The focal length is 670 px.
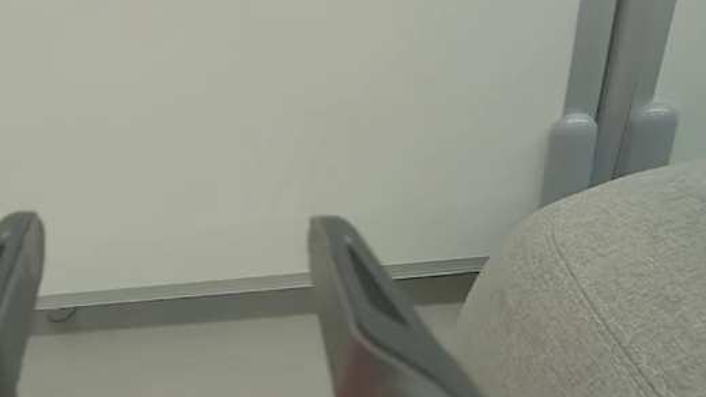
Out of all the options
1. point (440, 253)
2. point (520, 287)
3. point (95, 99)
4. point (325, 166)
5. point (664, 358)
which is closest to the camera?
point (664, 358)

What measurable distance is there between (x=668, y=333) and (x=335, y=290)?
0.259 meters

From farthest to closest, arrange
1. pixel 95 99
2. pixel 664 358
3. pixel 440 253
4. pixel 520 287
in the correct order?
pixel 440 253, pixel 95 99, pixel 520 287, pixel 664 358

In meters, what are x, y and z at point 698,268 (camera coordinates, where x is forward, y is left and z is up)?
(0.338, -0.143, -0.030)

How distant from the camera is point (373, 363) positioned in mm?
86

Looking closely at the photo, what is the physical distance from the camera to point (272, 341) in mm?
749

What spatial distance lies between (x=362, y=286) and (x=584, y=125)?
2.009 feet

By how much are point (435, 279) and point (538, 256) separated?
1.389 ft

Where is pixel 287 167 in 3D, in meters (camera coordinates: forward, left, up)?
(0.659, 0.062, 0.029)

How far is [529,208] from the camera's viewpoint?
73.4 cm

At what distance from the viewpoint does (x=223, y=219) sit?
26.76 inches

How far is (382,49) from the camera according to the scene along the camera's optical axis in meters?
0.610

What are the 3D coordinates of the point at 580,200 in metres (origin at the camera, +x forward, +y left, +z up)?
(0.416, -0.120, -0.001)

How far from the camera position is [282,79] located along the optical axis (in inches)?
23.92

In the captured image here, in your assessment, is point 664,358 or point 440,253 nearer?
point 664,358

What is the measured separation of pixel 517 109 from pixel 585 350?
14.41 inches

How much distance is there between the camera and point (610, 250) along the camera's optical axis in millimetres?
366

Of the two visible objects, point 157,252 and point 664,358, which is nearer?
point 664,358

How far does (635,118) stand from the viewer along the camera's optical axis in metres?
0.687

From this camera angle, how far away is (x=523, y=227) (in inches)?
16.90

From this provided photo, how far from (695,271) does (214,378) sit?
495 mm

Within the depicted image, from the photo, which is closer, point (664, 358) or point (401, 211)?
point (664, 358)

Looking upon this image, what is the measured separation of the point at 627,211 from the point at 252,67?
328 mm
